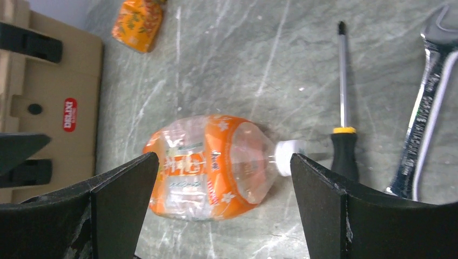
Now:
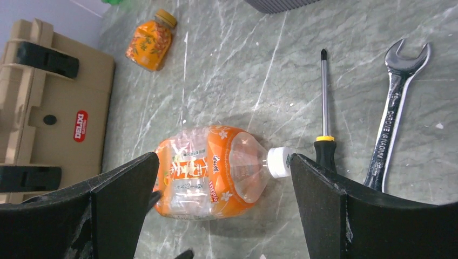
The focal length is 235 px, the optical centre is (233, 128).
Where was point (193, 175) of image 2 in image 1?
[189, 171]
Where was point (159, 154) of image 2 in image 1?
[152, 147]
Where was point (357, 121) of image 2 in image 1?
[382, 109]
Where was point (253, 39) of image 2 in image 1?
[254, 13]
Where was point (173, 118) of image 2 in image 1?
[167, 105]
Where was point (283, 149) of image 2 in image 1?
[293, 143]
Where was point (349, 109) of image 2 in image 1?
[372, 95]
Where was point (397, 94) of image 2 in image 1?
[437, 76]
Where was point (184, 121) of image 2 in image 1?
[180, 108]
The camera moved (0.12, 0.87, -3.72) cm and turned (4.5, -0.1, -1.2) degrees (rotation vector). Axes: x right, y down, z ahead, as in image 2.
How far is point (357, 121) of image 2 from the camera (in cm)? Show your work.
Same point in image 1: (382, 109)
Lens distortion: small
Without the rotation = (382, 109) rotated by (-4.5, 0.1, 1.2) degrees = (382, 131)
Disparity in x = 382 - 357 = 25 px
Pixels from centre = 382 - 233 = 149 px
Depth = (focal length · move right - pixels from centre · move ahead) / disparity = (235 · 0.12 - 149 · (-3.72)) / 25 = (28.2 - (-554.28)) / 25 = 582.48 / 25 = 23.3 cm
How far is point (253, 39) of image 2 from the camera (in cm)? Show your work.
Same point in image 1: (254, 13)
Lens distortion: small
Without the rotation = (254, 13) rotated by (-4.5, 0.1, 1.2) degrees = (256, 36)
Disparity in x = 256 - 253 = 3 px, too small to triangulate
Depth by eye ≈ 33.2 cm
